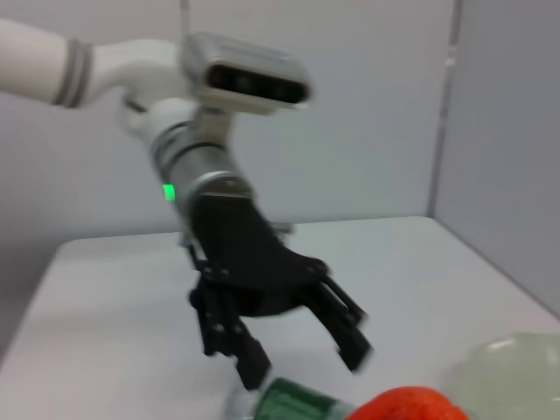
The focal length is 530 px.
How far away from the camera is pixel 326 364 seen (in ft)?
1.728

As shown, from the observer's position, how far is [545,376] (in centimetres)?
47.6

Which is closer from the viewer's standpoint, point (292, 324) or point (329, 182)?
point (292, 324)

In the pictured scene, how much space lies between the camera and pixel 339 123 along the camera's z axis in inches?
32.65

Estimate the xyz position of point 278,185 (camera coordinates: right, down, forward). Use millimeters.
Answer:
(-12, -43, 855)

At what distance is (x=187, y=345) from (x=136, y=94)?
26.0 cm

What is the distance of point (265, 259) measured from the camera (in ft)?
1.179

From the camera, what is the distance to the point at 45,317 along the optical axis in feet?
1.974

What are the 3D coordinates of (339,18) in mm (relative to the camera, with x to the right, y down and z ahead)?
(76, -276, 764)

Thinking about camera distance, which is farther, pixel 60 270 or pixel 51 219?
pixel 51 219

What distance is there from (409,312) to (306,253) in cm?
19.5

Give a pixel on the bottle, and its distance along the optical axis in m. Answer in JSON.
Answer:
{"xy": [293, 404], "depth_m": 0.390}

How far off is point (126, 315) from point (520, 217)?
49.4 centimetres

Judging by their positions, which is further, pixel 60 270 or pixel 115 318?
pixel 60 270

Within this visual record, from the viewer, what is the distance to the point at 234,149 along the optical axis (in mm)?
822

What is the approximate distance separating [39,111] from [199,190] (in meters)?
0.466

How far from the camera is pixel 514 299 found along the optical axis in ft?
2.139

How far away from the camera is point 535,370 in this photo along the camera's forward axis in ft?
1.567
